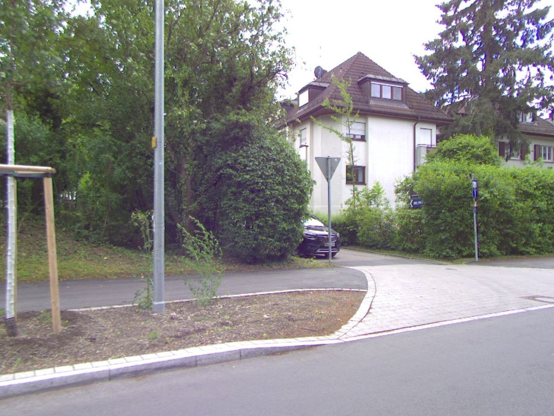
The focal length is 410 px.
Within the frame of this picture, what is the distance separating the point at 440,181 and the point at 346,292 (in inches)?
389

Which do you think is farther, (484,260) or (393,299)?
(484,260)

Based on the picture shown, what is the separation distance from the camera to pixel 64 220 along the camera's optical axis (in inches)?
425

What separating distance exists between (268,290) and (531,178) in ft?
50.4

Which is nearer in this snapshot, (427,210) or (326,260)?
(326,260)

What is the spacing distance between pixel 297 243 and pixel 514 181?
9875mm

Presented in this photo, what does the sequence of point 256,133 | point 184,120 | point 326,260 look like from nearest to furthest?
point 184,120, point 256,133, point 326,260

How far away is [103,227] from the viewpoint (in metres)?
10.7

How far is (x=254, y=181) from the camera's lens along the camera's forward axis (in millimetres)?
10804

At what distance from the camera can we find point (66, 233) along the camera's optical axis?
10.0 metres

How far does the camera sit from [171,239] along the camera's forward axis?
13.6 m

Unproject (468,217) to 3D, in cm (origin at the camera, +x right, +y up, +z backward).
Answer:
(717, -34, -1605)

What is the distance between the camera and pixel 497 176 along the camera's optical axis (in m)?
16.2

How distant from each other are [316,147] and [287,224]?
16974mm

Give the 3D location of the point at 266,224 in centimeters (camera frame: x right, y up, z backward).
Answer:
(-30, -42, -1089)

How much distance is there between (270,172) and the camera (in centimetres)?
1085

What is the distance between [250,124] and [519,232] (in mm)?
13603

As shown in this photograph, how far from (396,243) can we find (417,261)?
431 centimetres

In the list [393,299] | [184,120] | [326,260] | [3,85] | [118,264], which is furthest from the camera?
[326,260]

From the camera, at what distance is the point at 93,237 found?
10123mm

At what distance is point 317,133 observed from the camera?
89.8 feet

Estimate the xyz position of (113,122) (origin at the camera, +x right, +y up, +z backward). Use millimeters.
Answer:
(-5333, 2694, -13214)

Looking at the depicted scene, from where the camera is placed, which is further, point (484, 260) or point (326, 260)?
point (484, 260)
